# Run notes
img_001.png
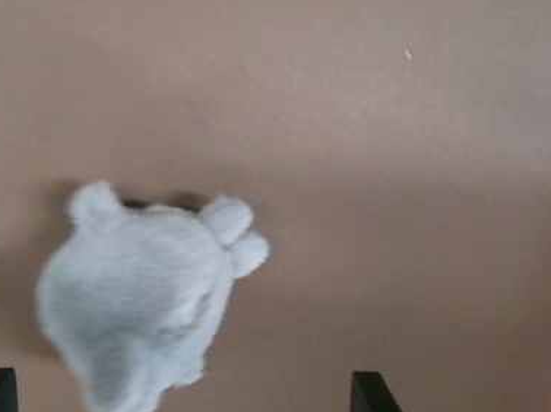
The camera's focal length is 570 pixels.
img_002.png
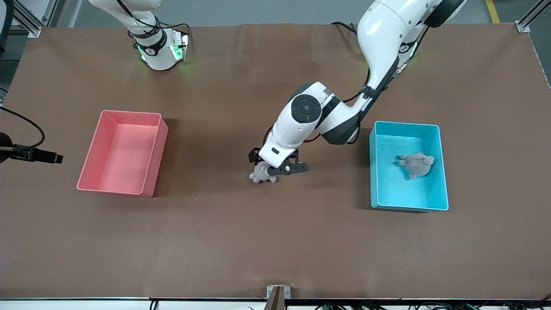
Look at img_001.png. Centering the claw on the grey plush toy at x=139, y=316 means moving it 23 mm to the left and 2 mm up.
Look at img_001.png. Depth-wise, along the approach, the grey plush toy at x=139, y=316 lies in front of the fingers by 75 mm.
